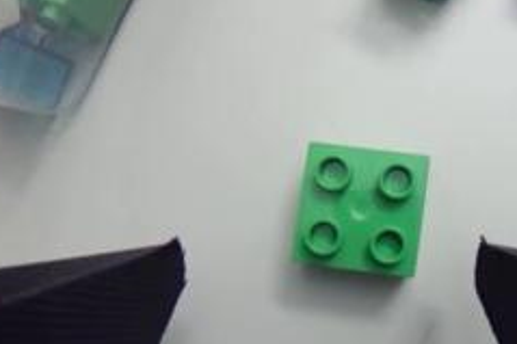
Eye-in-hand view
Prompt: Is the measured width of the green brick seen at x=360, y=217 above 1 centimeter? (Y/N)
Response: Y

Prompt: To get the green brick seen at x=360, y=217 to the horizontal middle of the wrist-camera image, which way does it need to be moved sideways?
Response: left

